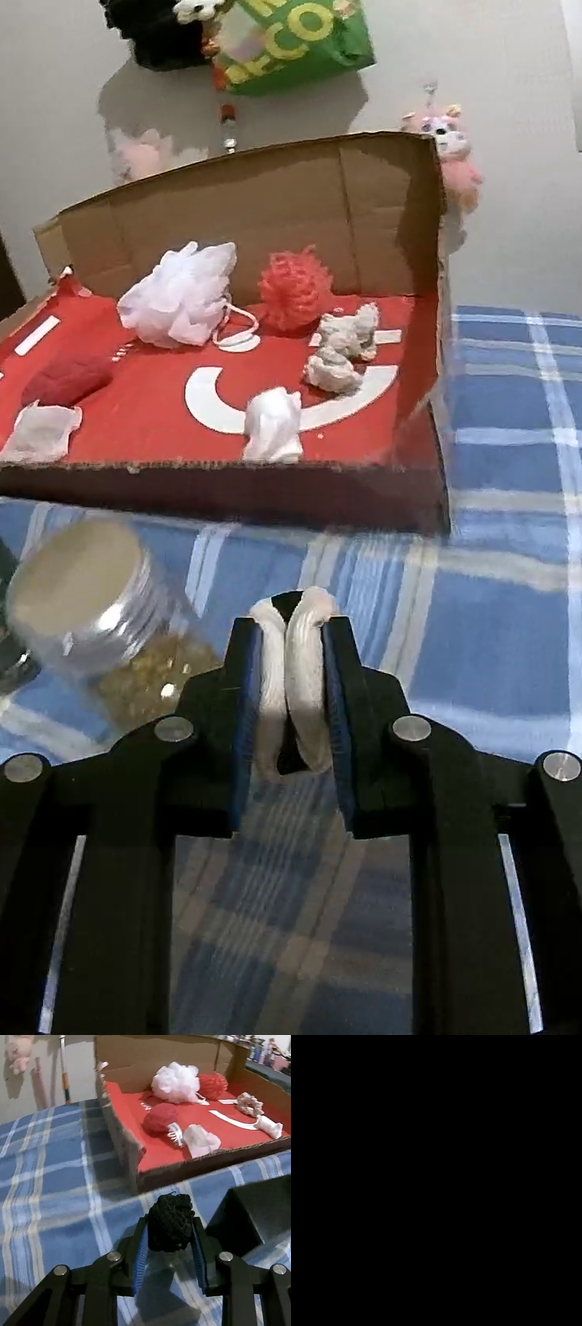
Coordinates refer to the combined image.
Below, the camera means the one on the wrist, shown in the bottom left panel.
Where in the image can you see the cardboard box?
(136, 1160)

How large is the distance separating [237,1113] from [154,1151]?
22.1cm

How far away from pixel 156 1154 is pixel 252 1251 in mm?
155

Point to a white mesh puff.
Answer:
(176, 1081)

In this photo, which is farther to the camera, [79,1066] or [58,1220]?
[79,1066]

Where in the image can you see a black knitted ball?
(170, 1222)

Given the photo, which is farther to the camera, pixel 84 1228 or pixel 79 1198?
pixel 79 1198

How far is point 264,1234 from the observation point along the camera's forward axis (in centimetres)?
7.9

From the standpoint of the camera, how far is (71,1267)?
12.7 cm

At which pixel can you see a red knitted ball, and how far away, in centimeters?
[160,1118], 22.7 centimeters

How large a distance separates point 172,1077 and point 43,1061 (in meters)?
1.010

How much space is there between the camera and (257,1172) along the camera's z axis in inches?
7.52

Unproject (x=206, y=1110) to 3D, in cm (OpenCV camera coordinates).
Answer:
(11.1, -13.1, 30.6)

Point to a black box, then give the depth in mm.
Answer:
[257,1205], 92 mm

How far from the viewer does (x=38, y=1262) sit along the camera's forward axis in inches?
4.98

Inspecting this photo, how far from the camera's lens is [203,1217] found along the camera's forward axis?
15.9cm

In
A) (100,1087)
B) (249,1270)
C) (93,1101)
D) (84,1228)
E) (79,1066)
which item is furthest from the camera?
(79,1066)

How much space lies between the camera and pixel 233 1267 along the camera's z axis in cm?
6.4

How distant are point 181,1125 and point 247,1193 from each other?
190mm

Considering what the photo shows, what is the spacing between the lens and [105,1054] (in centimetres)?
27.5

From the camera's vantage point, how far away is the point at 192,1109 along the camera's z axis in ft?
1.003

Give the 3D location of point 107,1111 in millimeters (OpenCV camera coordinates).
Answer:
(-44, -75, 188)

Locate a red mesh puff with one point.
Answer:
(212, 1082)
